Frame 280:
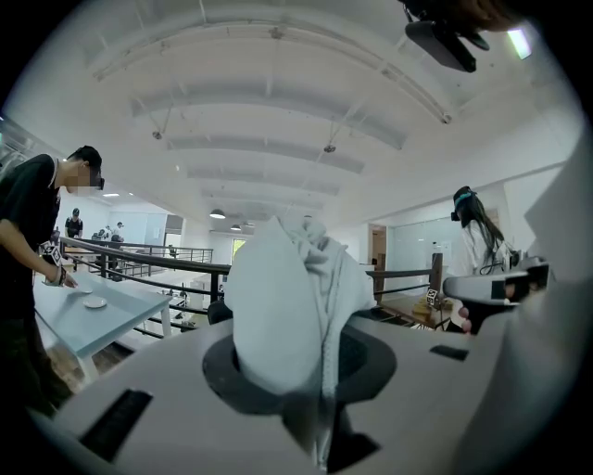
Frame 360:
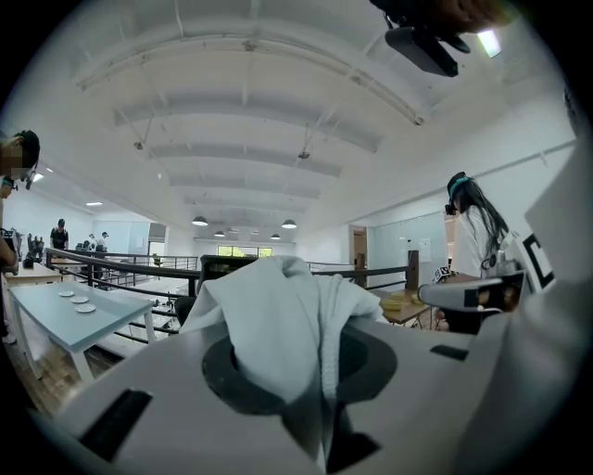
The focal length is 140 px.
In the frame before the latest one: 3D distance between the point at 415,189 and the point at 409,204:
1.1 ft
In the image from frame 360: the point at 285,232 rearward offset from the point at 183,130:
15.7 ft
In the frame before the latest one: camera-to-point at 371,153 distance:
9.2 ft
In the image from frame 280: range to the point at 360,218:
11.9 ft
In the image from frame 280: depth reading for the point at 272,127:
7.9 ft
